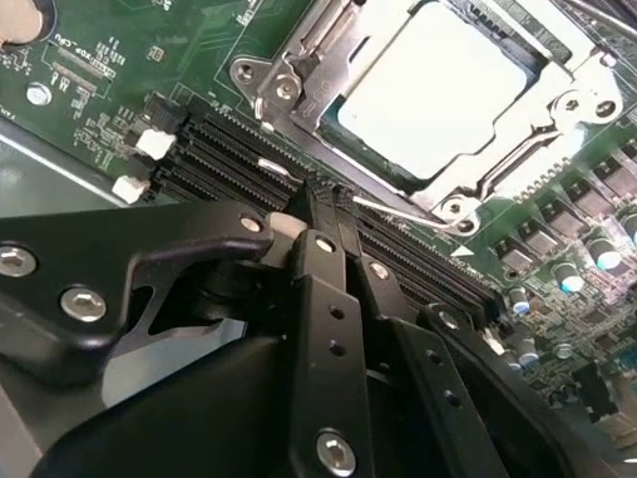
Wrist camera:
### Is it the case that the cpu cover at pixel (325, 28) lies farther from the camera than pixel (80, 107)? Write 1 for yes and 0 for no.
0

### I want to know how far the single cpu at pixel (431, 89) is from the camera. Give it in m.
It's roughly 0.144 meters from the lens.

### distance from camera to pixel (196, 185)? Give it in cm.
Somewhere near 17.4 centimeters.

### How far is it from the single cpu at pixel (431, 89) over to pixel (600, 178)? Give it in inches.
I get 2.6 inches.

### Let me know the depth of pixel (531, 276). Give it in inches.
7.8 inches, roughly.

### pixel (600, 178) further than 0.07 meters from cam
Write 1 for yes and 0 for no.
1

